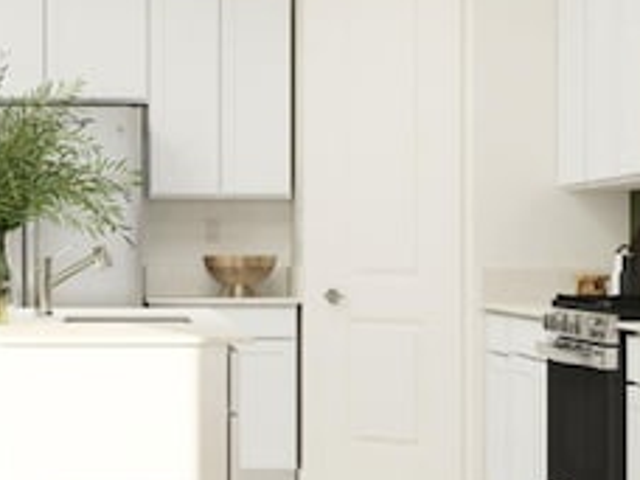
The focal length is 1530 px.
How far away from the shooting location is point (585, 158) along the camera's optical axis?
19.8 ft

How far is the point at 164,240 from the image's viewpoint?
7.34 meters

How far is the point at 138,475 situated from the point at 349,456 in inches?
123

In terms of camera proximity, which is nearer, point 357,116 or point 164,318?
point 164,318

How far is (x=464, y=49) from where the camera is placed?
21.2 ft

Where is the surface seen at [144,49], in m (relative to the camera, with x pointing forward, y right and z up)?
(7.04, -0.81, 0.89)

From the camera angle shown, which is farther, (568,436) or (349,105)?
(349,105)

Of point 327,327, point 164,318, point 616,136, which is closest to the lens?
point 164,318

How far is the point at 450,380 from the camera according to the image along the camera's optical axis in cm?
643

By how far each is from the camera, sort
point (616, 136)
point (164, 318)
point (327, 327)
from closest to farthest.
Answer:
point (164, 318)
point (616, 136)
point (327, 327)

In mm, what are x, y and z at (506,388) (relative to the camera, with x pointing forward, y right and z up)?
(5960, 705, -569)

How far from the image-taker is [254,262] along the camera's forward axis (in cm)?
709

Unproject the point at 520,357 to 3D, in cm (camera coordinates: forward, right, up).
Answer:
(579, 74, -44)

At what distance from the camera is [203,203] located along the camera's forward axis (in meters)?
7.36

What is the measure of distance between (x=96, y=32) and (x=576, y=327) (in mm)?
3153

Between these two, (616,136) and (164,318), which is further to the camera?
(616,136)

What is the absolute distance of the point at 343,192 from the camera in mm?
6662

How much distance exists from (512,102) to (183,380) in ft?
10.2

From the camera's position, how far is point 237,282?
7.11m

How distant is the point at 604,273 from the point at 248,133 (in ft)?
5.73

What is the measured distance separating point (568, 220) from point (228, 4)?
1.88 meters

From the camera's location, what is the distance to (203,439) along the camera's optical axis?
3.62 m

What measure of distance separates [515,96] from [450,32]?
0.38 metres
